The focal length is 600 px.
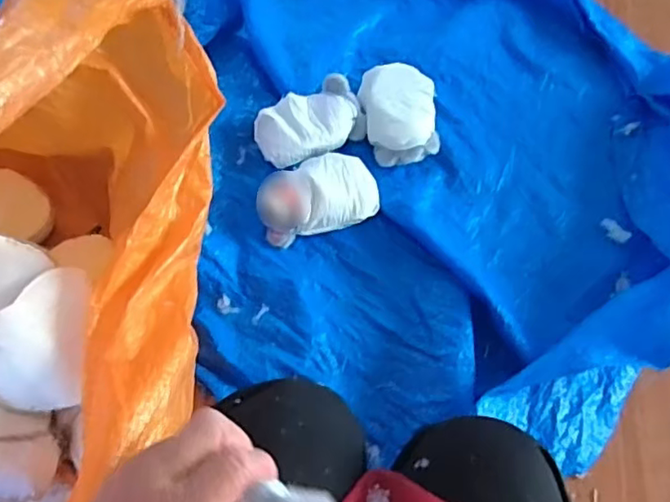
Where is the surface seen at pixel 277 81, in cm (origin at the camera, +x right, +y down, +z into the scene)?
(-10.1, -29.5, 104.2)

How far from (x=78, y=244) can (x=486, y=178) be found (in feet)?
2.09

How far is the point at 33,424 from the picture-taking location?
713 mm

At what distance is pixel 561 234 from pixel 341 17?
58.7 cm

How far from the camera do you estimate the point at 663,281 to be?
840mm

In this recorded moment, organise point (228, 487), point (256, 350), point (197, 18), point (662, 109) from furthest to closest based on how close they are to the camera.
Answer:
point (197, 18) → point (662, 109) → point (256, 350) → point (228, 487)

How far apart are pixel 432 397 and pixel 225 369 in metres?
0.28

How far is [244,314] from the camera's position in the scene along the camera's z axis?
865mm

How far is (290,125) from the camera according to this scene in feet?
3.15

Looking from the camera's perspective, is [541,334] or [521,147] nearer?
[541,334]

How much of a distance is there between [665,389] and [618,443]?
10.3cm

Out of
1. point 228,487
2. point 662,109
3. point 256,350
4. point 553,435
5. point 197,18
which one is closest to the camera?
point 228,487

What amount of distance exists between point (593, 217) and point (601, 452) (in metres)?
0.36

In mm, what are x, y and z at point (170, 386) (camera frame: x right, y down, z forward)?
(-181, 149, 650)

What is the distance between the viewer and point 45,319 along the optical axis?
705 mm

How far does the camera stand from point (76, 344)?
0.72 meters

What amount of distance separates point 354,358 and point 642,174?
0.55 meters

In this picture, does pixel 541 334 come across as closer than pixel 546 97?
Yes

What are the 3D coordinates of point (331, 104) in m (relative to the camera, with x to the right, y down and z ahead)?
(-0.006, -0.239, 0.979)

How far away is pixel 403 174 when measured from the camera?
0.97 m

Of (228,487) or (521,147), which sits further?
(521,147)

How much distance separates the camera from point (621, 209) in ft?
3.08

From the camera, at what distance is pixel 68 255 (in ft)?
2.68
